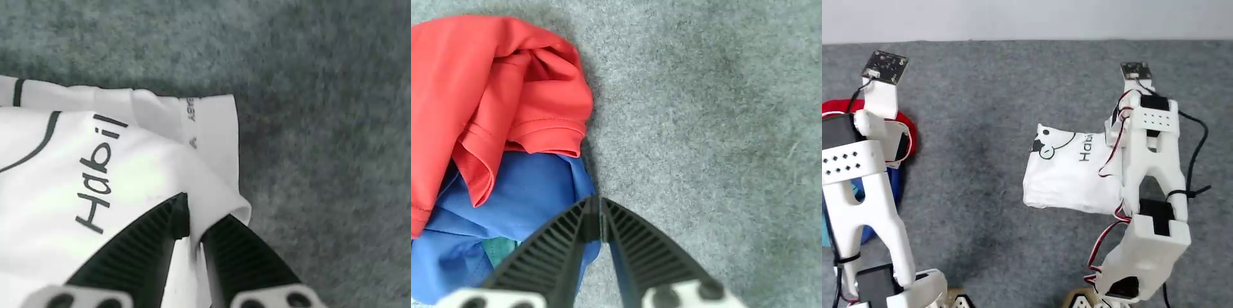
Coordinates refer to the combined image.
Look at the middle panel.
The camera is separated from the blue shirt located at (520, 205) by 20.0 cm.
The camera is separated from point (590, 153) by 27.1 cm.
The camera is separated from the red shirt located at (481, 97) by 19.2 cm.
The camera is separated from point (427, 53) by 21.7 cm.
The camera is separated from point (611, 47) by 26.2 cm.
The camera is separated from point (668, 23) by 25.4 cm.
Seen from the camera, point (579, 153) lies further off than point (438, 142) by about 4.4 cm.
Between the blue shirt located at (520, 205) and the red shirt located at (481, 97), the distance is 7.7 cm.
